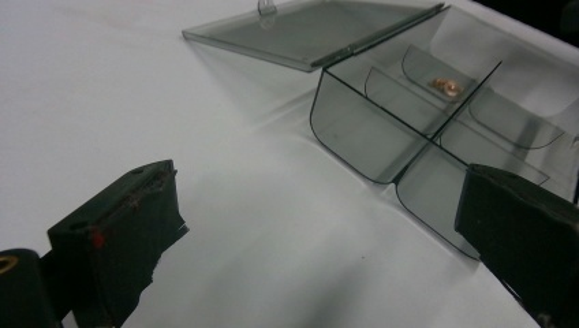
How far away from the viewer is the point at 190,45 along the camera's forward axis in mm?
219

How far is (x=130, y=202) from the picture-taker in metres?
0.066

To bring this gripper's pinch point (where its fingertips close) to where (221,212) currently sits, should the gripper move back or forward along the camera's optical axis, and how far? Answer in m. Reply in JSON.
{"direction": "forward", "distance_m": 0.024}

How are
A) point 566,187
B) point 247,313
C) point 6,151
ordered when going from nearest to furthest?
point 247,313
point 6,151
point 566,187

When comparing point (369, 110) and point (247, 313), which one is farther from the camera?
point (369, 110)

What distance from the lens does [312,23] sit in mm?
278

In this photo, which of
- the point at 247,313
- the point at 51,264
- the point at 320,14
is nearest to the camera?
the point at 51,264

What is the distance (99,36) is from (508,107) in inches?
12.67

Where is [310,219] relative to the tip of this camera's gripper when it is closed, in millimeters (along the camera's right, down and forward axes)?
(1, 19, 31)

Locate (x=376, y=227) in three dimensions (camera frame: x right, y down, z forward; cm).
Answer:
(4.3, 3.2, 14.8)

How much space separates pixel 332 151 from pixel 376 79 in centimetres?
8.4

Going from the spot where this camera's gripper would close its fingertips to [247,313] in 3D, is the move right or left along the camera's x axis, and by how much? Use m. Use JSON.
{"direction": "left", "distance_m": 0.026}

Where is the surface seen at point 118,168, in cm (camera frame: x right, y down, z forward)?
(-8.3, 0.2, 14.2)

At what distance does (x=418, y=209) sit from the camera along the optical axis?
154 millimetres

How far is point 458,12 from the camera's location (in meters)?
0.244

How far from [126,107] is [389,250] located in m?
0.162

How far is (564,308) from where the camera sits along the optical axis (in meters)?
0.061

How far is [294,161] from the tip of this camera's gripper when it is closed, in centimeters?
5.3

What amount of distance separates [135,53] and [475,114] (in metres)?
0.254

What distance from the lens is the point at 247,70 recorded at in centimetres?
21.2

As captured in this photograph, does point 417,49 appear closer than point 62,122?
No

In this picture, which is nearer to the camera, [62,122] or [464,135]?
[62,122]

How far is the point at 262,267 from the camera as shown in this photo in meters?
0.125

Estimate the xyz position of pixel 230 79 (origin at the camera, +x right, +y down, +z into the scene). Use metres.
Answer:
(-0.041, -0.057, 0.202)

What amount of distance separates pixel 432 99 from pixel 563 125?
110 mm

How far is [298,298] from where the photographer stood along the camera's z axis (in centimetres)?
12.0

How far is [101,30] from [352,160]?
0.655ft
